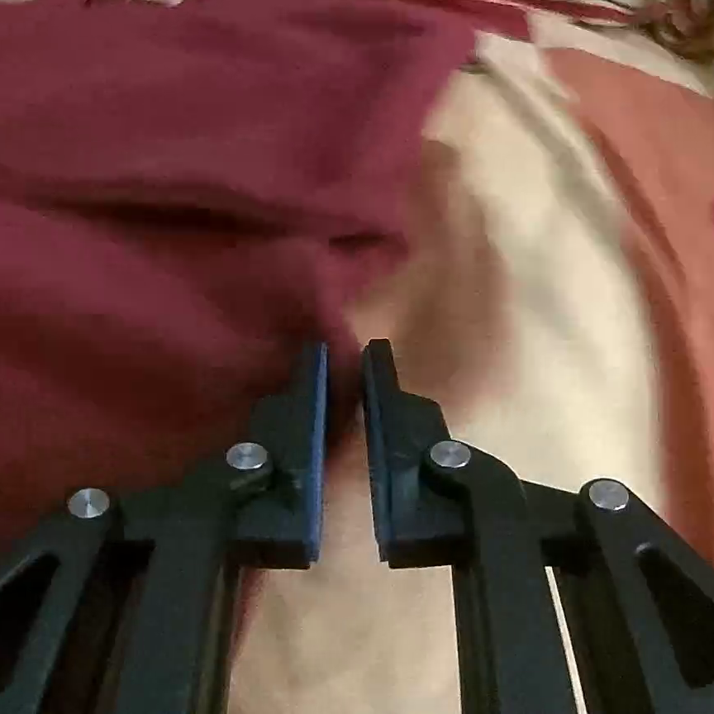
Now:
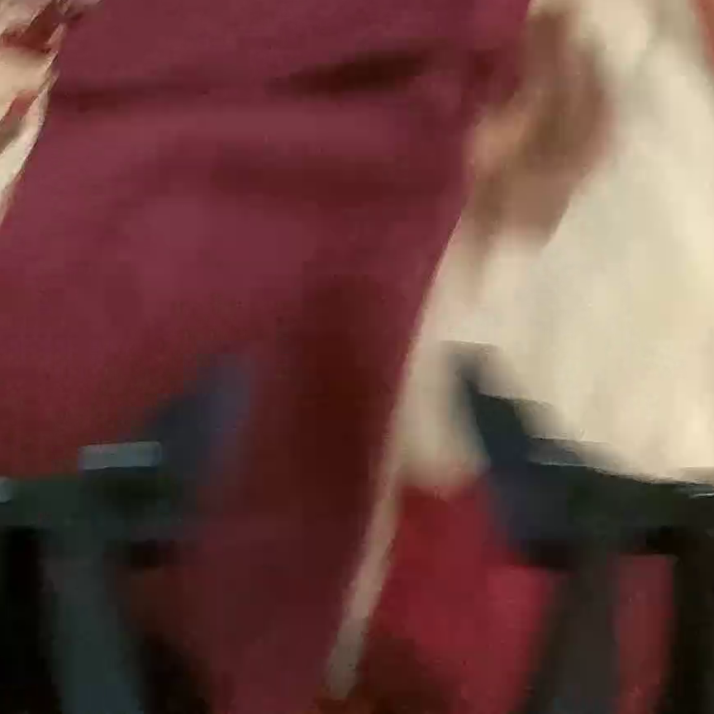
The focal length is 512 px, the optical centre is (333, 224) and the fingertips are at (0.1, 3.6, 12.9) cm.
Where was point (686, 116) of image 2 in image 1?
[595, 310]
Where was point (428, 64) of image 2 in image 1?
[278, 202]
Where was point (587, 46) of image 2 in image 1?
[480, 201]
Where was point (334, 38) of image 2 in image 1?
[166, 133]
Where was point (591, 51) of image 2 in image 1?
[484, 209]
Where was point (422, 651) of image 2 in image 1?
out of view
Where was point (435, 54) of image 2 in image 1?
[287, 190]
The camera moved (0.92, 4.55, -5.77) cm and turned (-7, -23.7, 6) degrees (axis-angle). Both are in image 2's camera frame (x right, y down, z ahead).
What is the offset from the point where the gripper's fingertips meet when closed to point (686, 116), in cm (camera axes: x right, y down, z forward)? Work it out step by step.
In image 1: (595, 310)
Lens distortion: too large to triangulate
Estimated depth ~ 17.6 cm
Right of the camera ~ 15.0 cm
Down from the camera ~ -4.6 cm
Offset = (right, down, depth) - fingertips = (15.0, -4.6, 17.6) - (0.1, 3.6, 12.9) = (14.9, -8.2, 4.7) cm
Between the fingers? no
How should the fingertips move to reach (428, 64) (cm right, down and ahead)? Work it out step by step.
In image 1: (278, 202)
Lens distortion: too large to triangulate
Estimated depth ~ 22.5 cm
Right of the camera ~ 4.4 cm
Down from the camera ~ -7.4 cm
Offset = (right, down, depth) - fingertips = (4.4, -7.4, 22.5) - (0.1, 3.6, 12.9) = (4.3, -11.0, 9.6) cm
Between the fingers? no
